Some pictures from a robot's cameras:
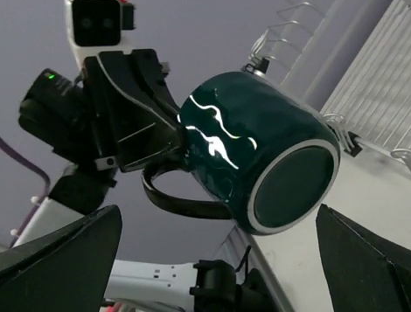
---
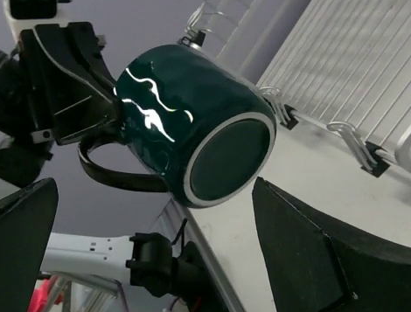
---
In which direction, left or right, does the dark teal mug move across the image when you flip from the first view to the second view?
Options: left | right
left
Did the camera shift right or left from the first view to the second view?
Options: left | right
right
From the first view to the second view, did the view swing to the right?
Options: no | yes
yes
